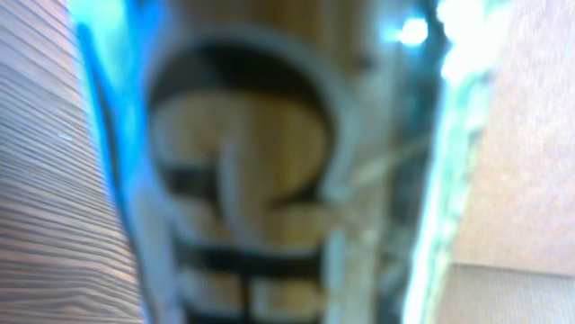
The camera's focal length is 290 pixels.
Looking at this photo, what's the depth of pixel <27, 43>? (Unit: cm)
Looks like 14.7 cm.
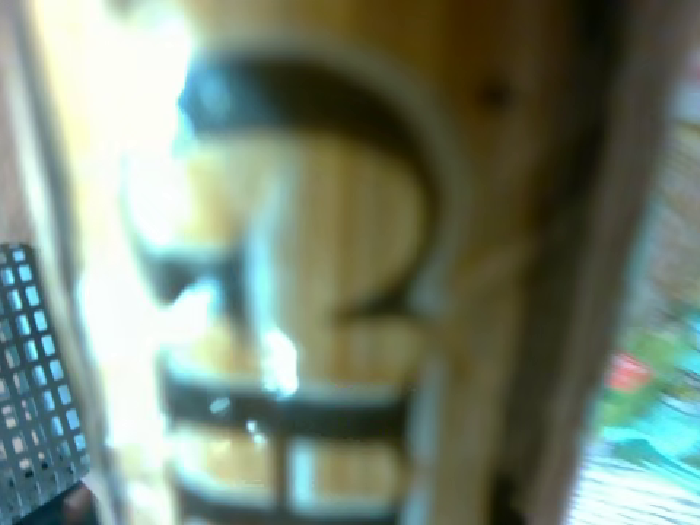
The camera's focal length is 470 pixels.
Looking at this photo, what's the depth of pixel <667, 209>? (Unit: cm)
Looks like 16.9 cm.
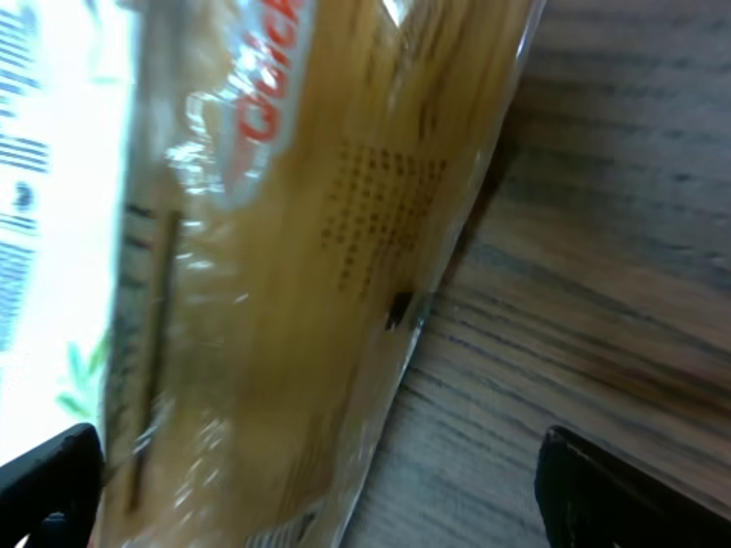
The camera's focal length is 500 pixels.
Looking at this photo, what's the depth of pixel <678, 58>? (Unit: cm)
Looks like 10.7 cm.
